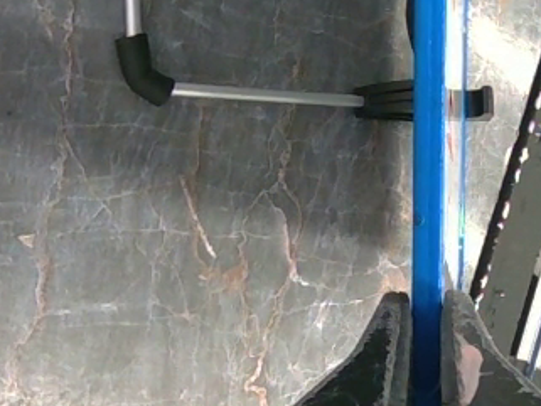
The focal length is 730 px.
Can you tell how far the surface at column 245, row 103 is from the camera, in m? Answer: 0.294 m.
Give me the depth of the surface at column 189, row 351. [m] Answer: 0.289 m.
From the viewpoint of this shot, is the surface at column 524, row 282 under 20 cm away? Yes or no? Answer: No.
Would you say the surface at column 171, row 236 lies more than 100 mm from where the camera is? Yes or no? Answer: Yes.
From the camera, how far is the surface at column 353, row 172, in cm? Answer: 32.4 cm.
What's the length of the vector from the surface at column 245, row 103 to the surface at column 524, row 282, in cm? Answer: 20.1 cm.
